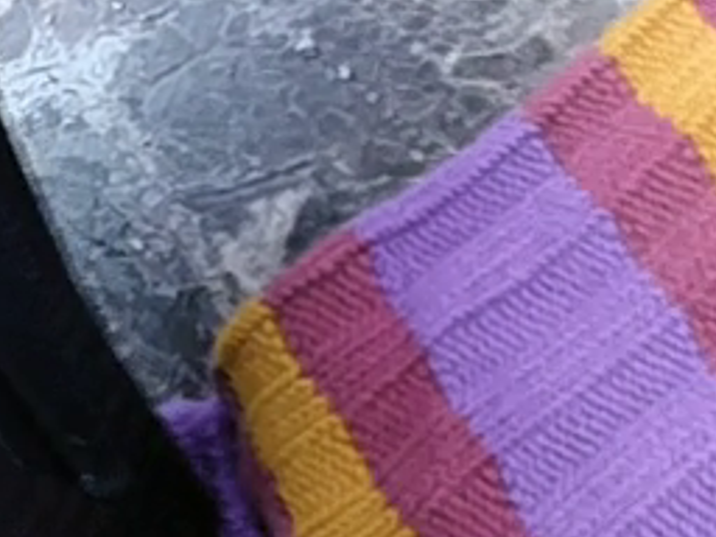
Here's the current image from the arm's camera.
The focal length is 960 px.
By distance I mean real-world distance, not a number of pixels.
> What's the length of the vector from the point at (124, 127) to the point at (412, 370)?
70 mm
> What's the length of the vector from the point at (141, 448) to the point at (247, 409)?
12 mm
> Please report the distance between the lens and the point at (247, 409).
103 mm
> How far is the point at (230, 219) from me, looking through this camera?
123 mm
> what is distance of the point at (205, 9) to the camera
136 mm
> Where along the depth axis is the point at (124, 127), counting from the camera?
141 mm
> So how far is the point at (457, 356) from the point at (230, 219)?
43 mm
